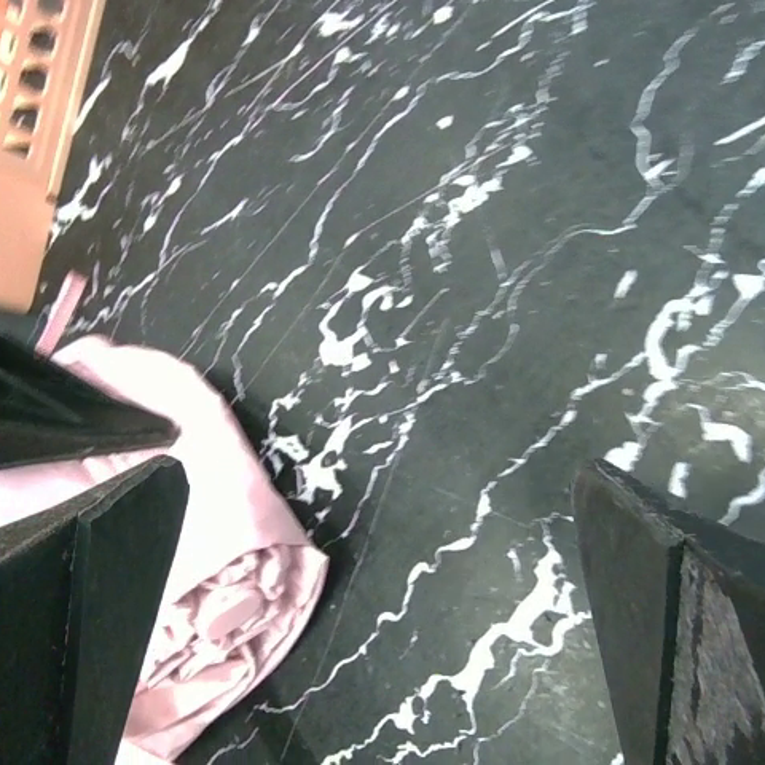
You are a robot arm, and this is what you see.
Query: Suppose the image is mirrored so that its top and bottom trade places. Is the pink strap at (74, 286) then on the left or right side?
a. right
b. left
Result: b
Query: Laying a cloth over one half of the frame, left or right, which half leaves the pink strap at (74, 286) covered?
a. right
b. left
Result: b
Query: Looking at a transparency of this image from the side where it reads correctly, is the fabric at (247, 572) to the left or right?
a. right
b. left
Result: b
